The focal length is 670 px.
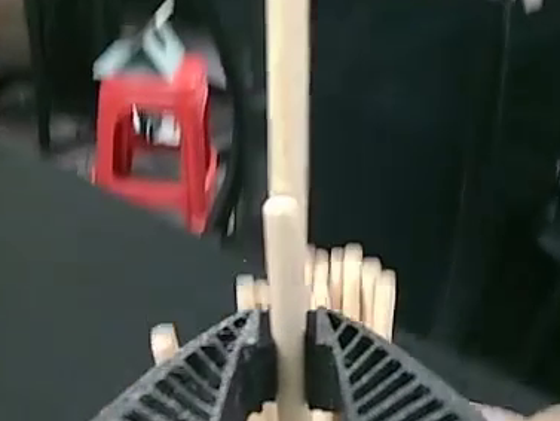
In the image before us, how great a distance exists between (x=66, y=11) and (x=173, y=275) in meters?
1.529

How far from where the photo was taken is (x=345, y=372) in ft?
0.354

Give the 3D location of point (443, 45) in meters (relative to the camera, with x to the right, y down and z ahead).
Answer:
(0.139, -0.140, 0.564)

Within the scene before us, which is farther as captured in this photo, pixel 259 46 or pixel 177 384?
pixel 259 46

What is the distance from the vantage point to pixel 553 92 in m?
0.613

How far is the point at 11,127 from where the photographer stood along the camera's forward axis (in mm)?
1912

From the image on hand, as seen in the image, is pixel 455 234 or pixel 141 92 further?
pixel 141 92

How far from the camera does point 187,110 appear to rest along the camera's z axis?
51.62 inches

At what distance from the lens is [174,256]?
1.600 ft

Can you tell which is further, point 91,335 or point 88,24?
point 88,24

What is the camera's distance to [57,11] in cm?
180.8

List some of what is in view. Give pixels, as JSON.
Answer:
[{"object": "chopstick", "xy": [290, 36]}]

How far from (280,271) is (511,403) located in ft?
1.024

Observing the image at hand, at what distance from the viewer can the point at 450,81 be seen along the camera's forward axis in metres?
0.580

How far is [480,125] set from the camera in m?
0.582

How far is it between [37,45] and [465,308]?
1.363 meters

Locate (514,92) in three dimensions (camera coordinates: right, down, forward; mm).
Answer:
(214, -107, 603)

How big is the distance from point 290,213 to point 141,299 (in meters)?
0.343
